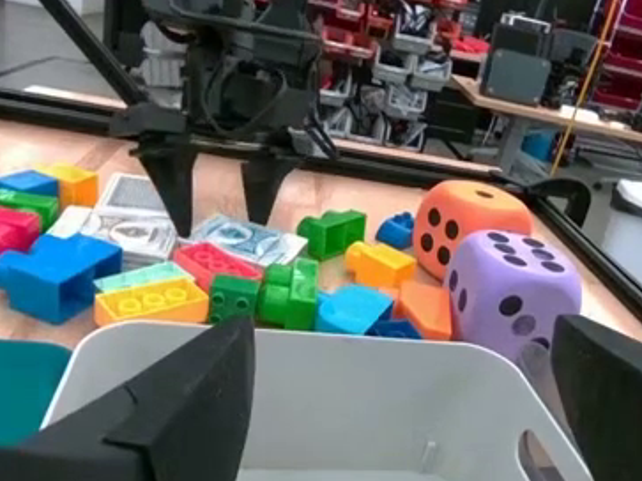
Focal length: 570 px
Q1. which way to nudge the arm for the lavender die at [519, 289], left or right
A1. right

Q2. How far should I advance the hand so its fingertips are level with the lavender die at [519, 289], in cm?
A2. 25.0

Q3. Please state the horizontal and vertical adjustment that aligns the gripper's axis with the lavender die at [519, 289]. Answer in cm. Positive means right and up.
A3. 10.0, -10.9

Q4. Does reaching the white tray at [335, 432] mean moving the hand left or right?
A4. left

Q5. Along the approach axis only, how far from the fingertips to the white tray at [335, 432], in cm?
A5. 13.5

